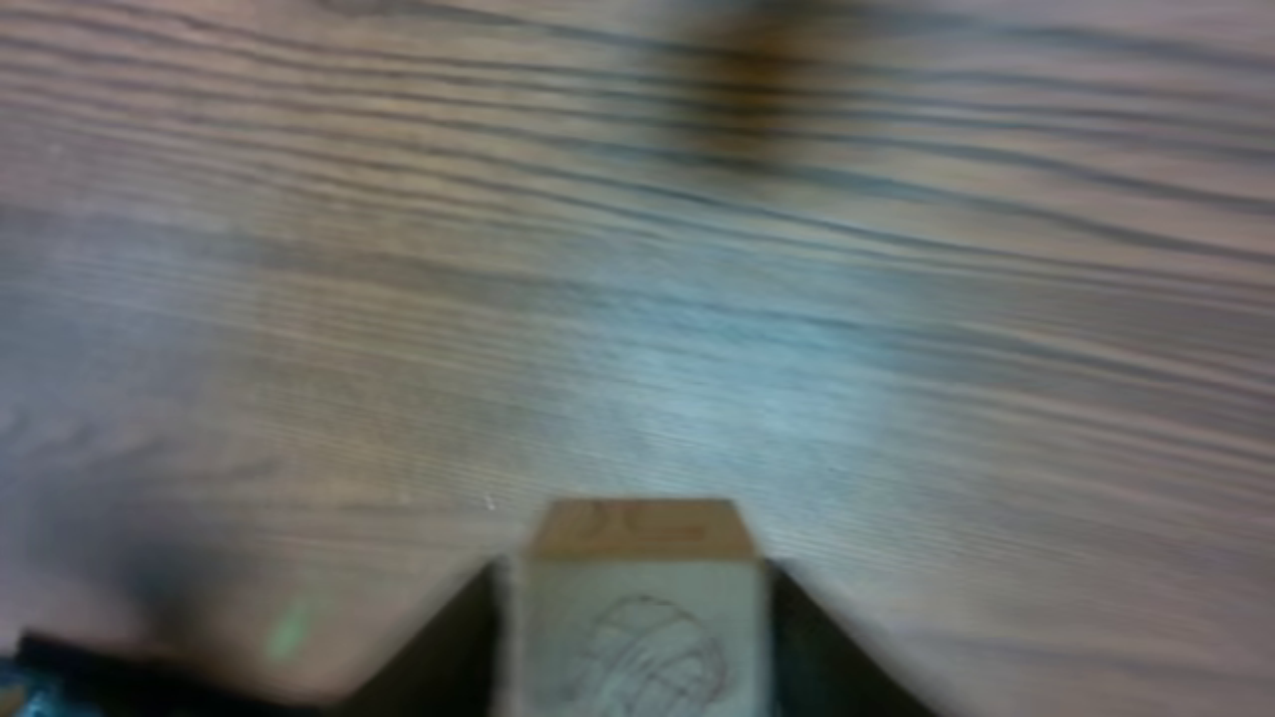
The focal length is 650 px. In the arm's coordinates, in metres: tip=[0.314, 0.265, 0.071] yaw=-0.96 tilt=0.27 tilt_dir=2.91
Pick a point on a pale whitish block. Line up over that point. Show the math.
Pale whitish block: pixel (640, 610)
Where the gripper would land: (699, 319)
Offset right in the picture ≈ 0.004 m
Offset up in the picture ≈ 0.014 m (measured in the arm's xy plane; from this camera angle, the point appears below the landing spot)
Picture right, in the arm's axes = (cos(yaw), sin(yaw)) = (cos(-0.96), sin(-0.96)) = (0.574, -0.819)
Picture up, in the arm's axes = (-sin(yaw), cos(yaw)) = (0.819, 0.574)
Move = offset right · picture right + offset up · picture up = 0.004 · (0.574, -0.819) + 0.014 · (0.819, 0.574) = (0.014, 0.005) m
New position = tip + move = (0.314, 0.265) + (0.014, 0.005) = (0.328, 0.270) m
Distance to move = √(0.014² + 0.005²) = 0.015 m
Lined up already (within 0.02 m)? 0.015 < 0.02, so yes
